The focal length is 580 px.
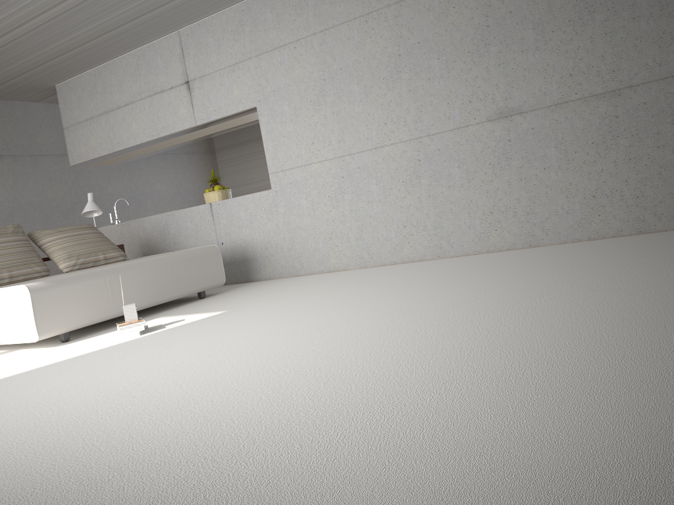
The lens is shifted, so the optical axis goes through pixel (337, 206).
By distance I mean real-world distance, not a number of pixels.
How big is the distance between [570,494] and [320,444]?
2.33 feet

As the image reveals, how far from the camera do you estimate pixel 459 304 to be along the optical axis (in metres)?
3.22

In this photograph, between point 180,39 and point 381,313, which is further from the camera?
point 180,39

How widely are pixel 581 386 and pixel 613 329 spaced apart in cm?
62

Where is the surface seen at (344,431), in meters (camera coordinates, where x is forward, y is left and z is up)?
(1.69, -0.02, -0.66)

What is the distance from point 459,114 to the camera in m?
5.39

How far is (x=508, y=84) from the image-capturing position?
202 inches

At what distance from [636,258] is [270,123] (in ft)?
13.3

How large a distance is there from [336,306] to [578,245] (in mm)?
2145

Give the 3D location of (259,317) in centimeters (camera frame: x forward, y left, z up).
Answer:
(407, 55, -78)

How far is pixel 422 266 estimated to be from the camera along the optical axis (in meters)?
5.26

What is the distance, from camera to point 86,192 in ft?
31.2

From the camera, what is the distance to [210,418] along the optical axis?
2042mm

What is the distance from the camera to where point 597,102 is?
4790 mm

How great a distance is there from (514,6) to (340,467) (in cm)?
459

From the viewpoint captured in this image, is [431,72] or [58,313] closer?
[58,313]

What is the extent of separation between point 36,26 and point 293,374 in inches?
215

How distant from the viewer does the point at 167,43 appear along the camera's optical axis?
7.16 metres

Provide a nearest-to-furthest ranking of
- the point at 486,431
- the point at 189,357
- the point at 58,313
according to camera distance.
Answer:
the point at 486,431 < the point at 189,357 < the point at 58,313

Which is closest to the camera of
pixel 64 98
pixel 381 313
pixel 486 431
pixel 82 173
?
pixel 486 431

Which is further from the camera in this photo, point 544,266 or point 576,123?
point 576,123

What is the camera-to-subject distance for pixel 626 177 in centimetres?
473

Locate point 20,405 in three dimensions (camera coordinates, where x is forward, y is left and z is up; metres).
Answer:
(2.78, 1.51, -0.95)
